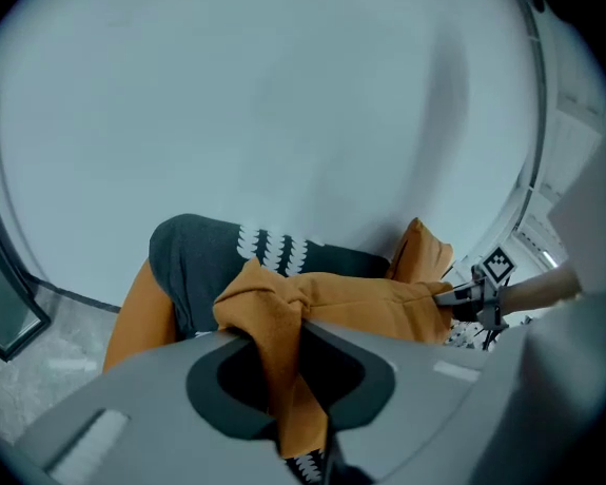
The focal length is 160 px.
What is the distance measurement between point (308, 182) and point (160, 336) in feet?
1.492

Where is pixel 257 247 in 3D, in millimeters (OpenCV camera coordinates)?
(-106, 11, 362)

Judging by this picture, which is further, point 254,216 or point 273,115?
point 254,216

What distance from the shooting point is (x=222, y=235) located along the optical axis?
0.330 m

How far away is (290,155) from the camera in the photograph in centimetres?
31.2

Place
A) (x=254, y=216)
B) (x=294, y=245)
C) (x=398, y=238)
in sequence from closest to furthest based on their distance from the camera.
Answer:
(x=254, y=216), (x=294, y=245), (x=398, y=238)

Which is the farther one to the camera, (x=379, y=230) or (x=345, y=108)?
(x=379, y=230)

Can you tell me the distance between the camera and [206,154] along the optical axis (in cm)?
25.7

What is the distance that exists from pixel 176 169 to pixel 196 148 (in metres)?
0.061

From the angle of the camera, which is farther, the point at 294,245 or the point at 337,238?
the point at 337,238

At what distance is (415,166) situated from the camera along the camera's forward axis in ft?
1.358

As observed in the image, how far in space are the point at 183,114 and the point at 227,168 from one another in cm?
13.5

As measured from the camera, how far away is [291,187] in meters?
0.357

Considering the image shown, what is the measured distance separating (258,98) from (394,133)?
334mm

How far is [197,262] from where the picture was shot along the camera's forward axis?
299mm

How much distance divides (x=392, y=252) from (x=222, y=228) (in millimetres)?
637

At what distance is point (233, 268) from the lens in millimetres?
330

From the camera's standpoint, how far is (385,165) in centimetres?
38.8

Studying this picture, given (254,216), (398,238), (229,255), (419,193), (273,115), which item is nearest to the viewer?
(273,115)

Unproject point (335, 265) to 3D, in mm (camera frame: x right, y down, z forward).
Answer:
(100, 69, 479)

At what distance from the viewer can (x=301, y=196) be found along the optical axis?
37.9cm

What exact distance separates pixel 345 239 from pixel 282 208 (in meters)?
0.241

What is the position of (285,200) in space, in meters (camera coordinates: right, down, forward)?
(-0.042, -0.100, 0.372)
